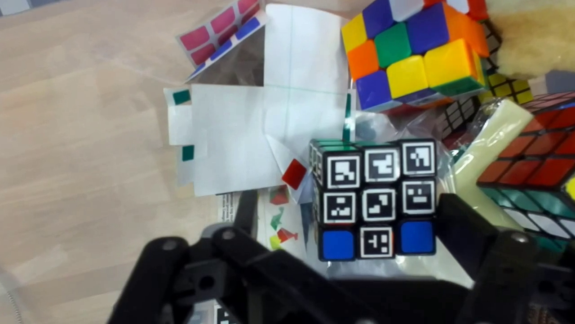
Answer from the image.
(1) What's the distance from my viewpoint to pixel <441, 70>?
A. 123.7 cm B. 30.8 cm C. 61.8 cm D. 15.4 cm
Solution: D. 15.4 cm
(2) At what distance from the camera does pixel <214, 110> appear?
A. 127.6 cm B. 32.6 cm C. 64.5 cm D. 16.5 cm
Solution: D. 16.5 cm
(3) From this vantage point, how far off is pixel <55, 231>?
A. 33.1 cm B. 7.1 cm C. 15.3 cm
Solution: A. 33.1 cm
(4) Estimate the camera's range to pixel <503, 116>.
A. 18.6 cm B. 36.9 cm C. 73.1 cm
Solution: A. 18.6 cm
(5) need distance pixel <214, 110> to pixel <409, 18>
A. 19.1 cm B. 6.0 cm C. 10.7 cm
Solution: C. 10.7 cm
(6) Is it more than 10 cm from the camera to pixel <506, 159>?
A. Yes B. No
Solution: A. Yes
